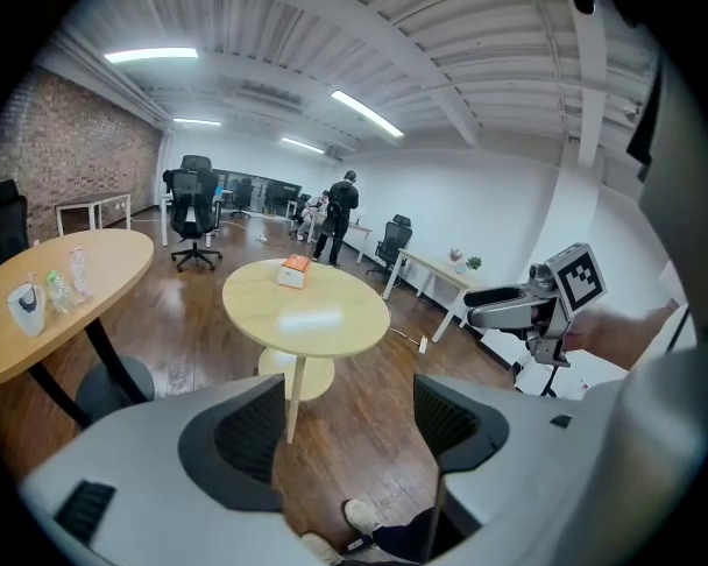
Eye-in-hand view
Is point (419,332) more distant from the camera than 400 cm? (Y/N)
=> N.
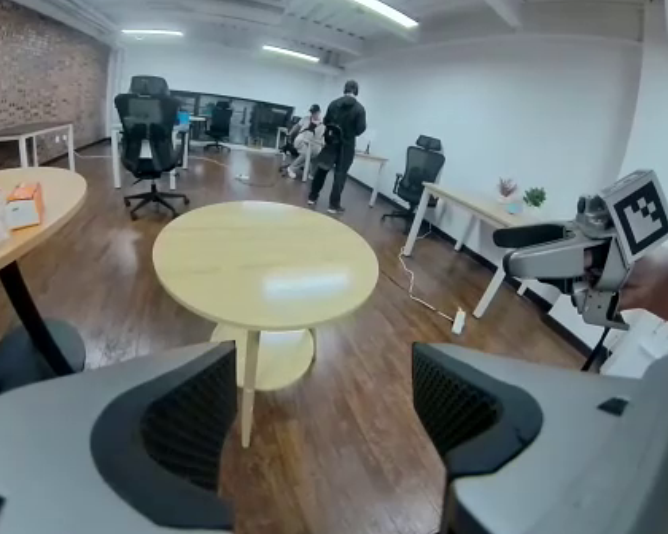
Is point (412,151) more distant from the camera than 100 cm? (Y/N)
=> Y.
